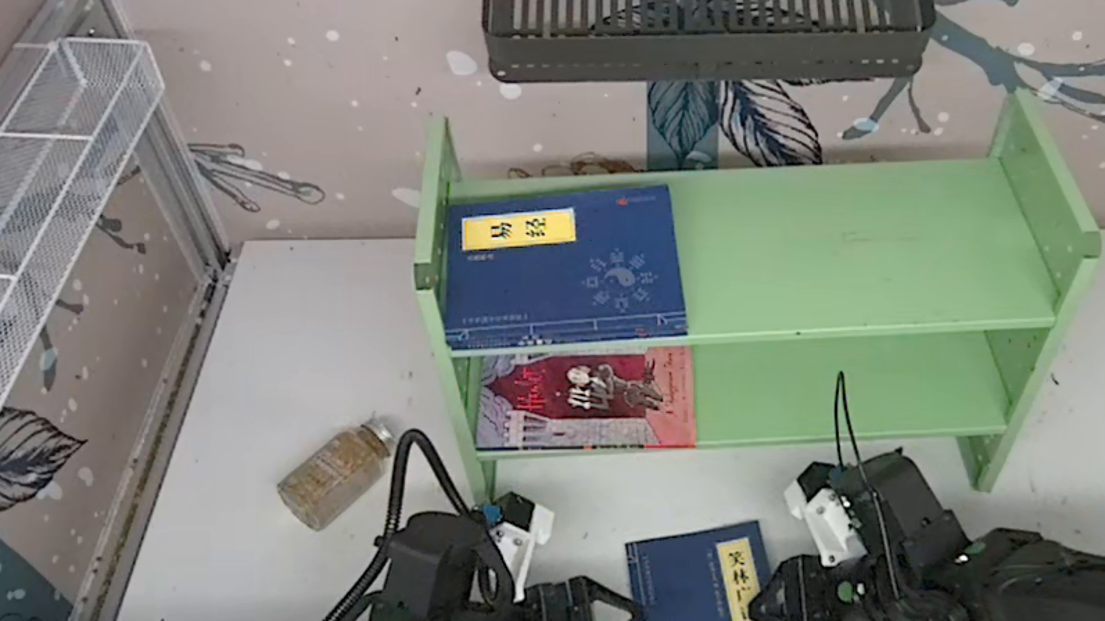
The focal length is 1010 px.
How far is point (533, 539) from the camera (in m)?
0.831
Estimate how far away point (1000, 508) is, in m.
1.001
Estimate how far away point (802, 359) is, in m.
0.957
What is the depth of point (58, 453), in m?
0.971
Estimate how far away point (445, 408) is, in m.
0.833
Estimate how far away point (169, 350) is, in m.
1.201
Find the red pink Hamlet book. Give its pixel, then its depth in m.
(553, 399), 0.925 m
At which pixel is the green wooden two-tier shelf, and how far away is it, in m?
(814, 319), 0.790 m
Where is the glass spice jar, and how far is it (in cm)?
(316, 490), 95.9 cm
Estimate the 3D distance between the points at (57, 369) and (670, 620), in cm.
63.4
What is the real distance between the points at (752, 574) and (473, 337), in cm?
35.8
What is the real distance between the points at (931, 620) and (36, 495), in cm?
79.9
